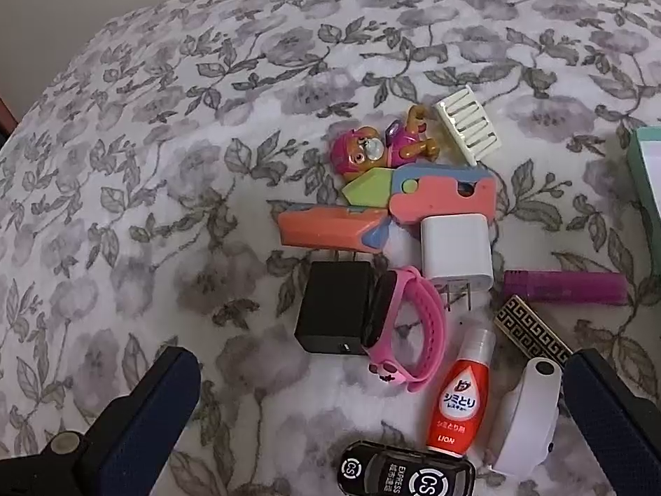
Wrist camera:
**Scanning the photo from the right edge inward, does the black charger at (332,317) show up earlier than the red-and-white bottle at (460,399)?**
no

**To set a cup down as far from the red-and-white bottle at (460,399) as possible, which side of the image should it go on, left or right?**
left

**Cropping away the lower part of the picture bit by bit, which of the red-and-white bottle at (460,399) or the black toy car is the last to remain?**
the red-and-white bottle

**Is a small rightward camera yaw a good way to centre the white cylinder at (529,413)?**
yes

